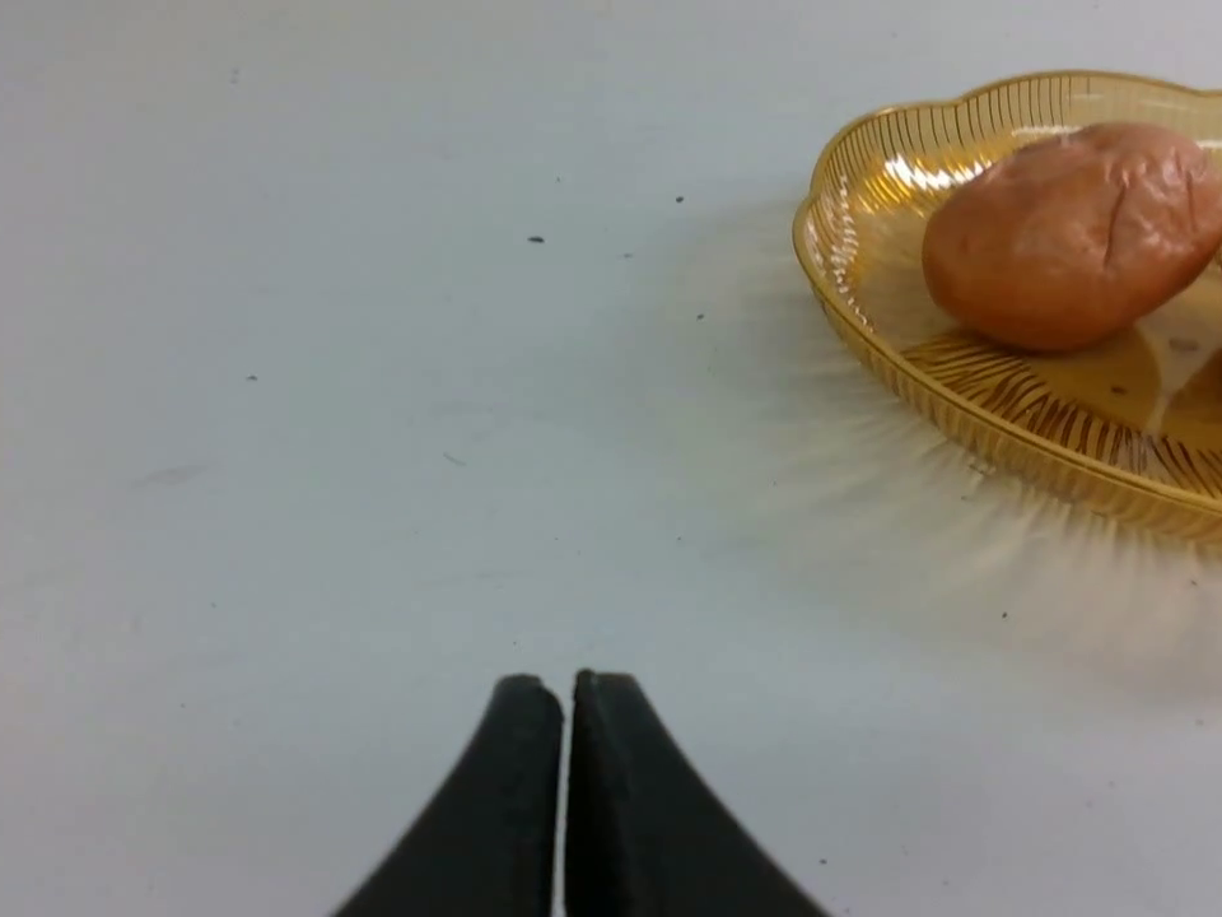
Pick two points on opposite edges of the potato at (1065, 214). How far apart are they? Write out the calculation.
True span ≈ 6.2 cm
Edges: (1026, 146), (1128, 324)
Span in pixels = √((1128 - 1026)² + (324 - 146)²) = 205 px
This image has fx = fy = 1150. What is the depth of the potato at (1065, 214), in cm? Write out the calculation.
Distance = focal length × true span / span in pixels = 1150 × 6.2 / 205 = 34.8 cm
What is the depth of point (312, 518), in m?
0.327
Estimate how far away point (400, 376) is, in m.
0.375
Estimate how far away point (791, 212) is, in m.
0.450
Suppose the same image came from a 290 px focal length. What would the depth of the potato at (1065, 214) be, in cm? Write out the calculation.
Distance = focal length × true span / span in pixels = 290 × 6.2 / 205 = 8.8 cm
